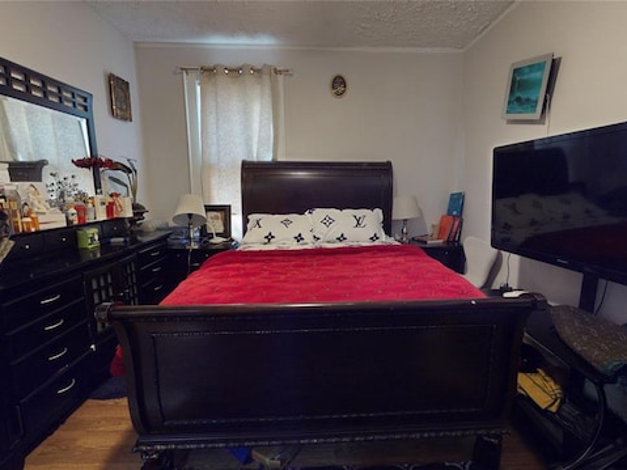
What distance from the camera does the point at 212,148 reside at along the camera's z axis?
3456 mm

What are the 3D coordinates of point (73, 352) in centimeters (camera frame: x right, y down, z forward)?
(-137, 68, 193)

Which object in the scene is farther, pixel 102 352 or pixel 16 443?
pixel 102 352

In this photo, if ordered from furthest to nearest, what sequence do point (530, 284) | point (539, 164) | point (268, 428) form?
1. point (530, 284)
2. point (539, 164)
3. point (268, 428)

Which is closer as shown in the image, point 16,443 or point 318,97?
point 16,443

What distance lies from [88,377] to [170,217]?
186 cm

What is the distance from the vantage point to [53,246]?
2142mm

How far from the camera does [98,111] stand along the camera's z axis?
2772mm

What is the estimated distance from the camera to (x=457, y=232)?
331 cm

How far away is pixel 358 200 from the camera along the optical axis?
3.44 meters

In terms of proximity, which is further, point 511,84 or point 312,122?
point 312,122

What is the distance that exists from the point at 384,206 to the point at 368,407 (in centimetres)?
241

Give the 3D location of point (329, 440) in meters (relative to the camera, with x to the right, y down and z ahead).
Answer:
(0.06, 0.82, 1.31)

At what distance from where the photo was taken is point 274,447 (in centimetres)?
145

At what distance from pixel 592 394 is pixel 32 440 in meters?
2.64

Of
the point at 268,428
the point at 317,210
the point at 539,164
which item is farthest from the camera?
the point at 317,210

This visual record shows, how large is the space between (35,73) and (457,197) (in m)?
3.54

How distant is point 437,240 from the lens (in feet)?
11.1

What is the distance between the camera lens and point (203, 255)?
317 centimetres

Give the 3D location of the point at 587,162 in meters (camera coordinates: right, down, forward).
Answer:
(1.35, -0.35, 1.58)

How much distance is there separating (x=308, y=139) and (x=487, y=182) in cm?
181

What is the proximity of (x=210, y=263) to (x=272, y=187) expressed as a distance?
124 centimetres

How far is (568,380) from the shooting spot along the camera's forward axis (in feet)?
4.94
